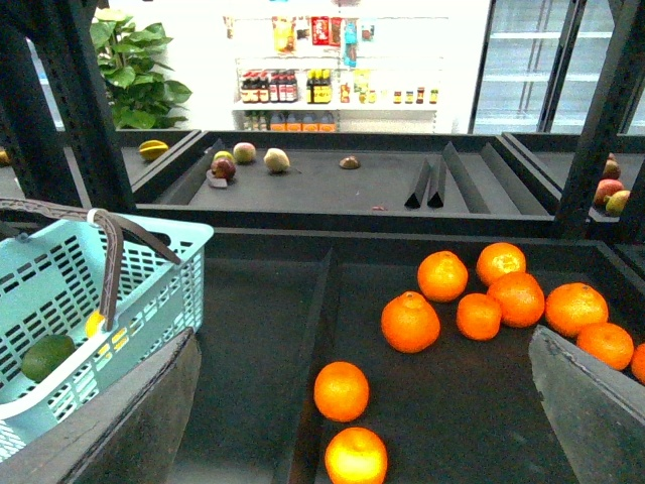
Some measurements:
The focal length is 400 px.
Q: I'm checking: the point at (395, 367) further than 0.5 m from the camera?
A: Yep
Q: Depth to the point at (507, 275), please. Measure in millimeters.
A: 732
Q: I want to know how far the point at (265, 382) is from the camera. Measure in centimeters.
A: 63.0
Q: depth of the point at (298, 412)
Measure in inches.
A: 19.7
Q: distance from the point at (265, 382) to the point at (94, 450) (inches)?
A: 23.5
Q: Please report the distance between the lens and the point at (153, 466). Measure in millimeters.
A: 78
